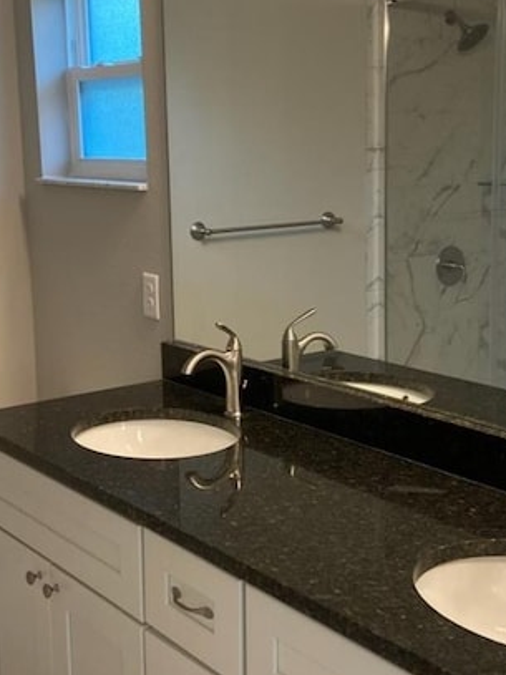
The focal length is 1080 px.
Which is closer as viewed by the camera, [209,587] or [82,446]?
[209,587]

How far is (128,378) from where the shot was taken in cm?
289

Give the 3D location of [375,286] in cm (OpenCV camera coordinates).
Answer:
(25, -10, 215)

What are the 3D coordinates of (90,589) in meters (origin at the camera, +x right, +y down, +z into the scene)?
(-0.29, 0.46, 1.99)

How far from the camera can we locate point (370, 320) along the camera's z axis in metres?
2.17

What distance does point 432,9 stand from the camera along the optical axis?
192cm

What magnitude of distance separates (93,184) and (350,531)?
148 cm

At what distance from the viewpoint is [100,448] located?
7.69ft

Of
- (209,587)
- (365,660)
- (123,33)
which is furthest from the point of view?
(123,33)

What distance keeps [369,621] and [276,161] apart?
1293 mm

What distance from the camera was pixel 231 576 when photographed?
1.59m

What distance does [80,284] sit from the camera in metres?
3.01

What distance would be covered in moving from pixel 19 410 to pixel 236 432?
1.61ft

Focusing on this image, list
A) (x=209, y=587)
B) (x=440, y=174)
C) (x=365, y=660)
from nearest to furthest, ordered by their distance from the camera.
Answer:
(x=365, y=660) < (x=209, y=587) < (x=440, y=174)

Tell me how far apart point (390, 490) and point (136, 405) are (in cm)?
79

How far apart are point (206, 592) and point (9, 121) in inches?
74.9

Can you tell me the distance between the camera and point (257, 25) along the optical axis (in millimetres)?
2376

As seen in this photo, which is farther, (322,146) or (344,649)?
(322,146)

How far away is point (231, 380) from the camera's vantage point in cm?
238

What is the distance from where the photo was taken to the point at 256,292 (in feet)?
8.13

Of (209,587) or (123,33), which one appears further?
(123,33)

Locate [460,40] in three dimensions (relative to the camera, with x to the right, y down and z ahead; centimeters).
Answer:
(36, -52, 187)

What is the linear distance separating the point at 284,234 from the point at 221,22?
51 cm
